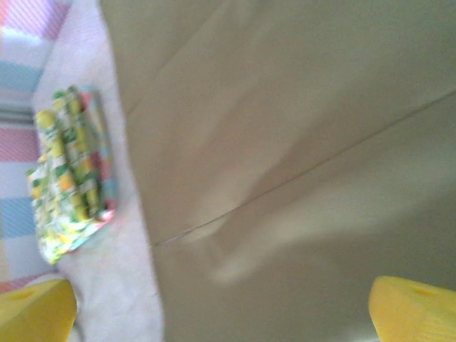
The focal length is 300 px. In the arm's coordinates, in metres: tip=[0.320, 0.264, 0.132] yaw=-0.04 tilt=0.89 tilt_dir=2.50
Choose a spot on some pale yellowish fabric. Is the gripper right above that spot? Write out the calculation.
Pale yellowish fabric: pixel (294, 134)
Where the gripper would land: (362, 239)
Error right in the picture: about -0.044 m
Error up in the picture: about 0.067 m
Picture right, in the arm's axes = (cos(yaw), sin(yaw)) = (cos(-0.04), sin(-0.04)) = (0.999, -0.040)
Picture up, in the arm's axes = (-sin(yaw), cos(yaw)) = (0.040, 0.999)
Move = error right * picture right + error up * picture up = -0.044 * (0.999, -0.040) + 0.067 * (0.040, 0.999) = (-0.041, 0.069) m
New position = tip + move = (0.320, 0.264) + (-0.041, 0.069) = (0.279, 0.333) m
Distance to move = sqrt((-0.041)^2 + 0.069^2) = 0.080 m
Lined up (within 0.02 m)? 0.080 >= 0.02, so no
